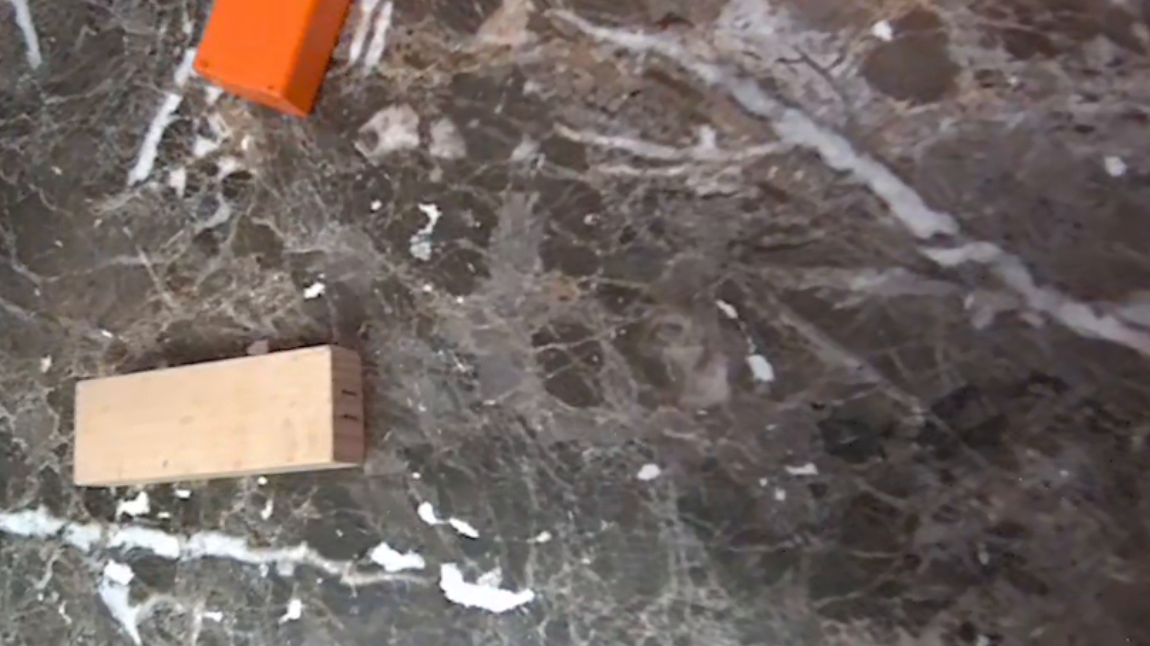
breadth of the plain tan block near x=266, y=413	2.5 centimeters
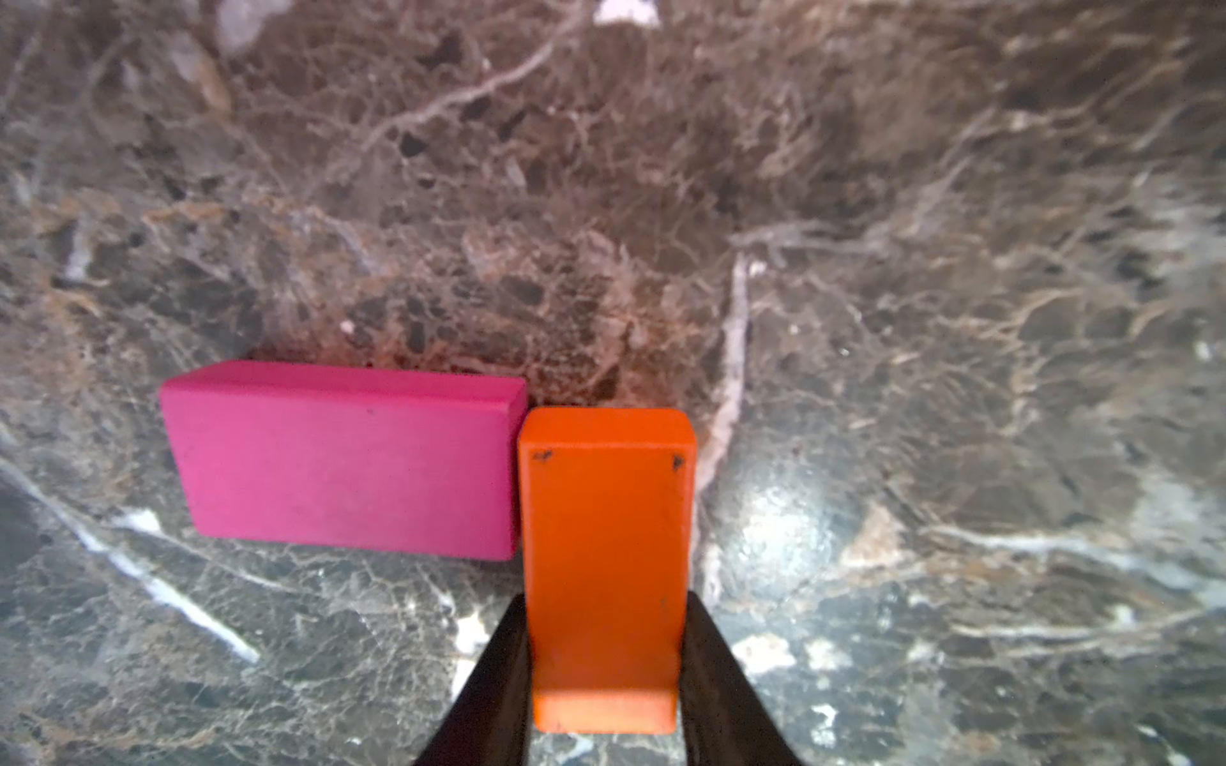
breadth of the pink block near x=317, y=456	3.0 centimeters
